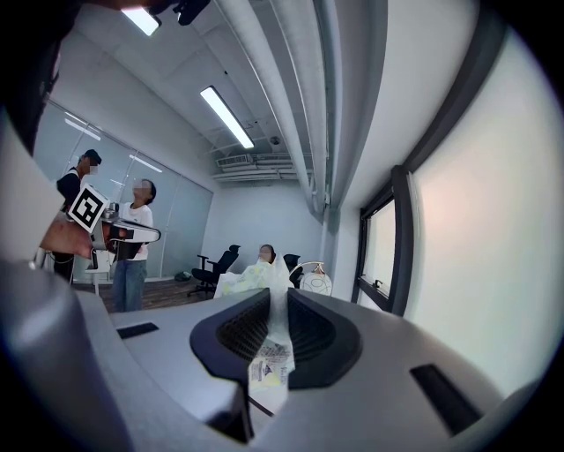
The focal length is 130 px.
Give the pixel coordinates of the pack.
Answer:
(271,360)

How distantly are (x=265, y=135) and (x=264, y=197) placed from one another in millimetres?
1402

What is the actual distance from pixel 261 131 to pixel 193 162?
1.830 metres

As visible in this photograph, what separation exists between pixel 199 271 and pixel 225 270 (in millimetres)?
506

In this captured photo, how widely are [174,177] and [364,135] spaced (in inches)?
132.68

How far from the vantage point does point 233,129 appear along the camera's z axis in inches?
67.54

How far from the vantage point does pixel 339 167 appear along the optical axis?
1.175m

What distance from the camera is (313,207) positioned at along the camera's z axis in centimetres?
255.1

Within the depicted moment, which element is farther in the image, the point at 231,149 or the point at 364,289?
the point at 231,149

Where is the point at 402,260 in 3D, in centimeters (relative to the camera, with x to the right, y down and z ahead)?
(65.7, 20.0, 57.6)

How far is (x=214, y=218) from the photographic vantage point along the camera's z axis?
3.422 m

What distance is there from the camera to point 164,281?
2.199m

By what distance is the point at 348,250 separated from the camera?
151.2 centimetres

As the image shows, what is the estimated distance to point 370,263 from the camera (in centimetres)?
124.5

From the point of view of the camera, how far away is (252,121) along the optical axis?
2.142m

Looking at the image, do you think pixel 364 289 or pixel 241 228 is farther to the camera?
pixel 241 228

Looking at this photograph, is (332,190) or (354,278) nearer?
(354,278)

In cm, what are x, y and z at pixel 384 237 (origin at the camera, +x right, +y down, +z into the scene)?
(89.9, 11.1, 101.1)
